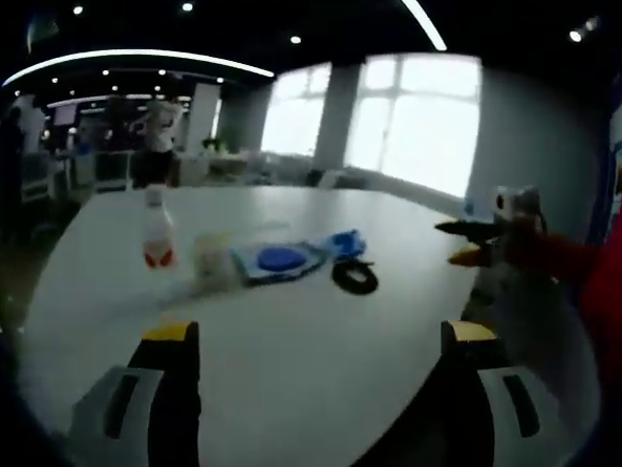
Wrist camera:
does the white table near (299, 383) sit closer to the lens than the surface at (360, 342) does
Return a boolean.
true
Depth reading at the blue pouch near (346, 242)?
roughly 600 mm
the camera and the pale cup near (213, 260) less than 200 mm apart? Return a boolean.
false
how far apart the white table near (299, 383) and the pale cup near (213, 260)
roughly 221 mm
What's the camera depth reading for the surface at (454, 237)?
roughly 1003 mm
What's the camera's distance to the surface at (390, 124)?
roughly 2483 mm
Which object has the greater depth, the surface at (427, 129) or the surface at (379, 309)?
the surface at (427, 129)
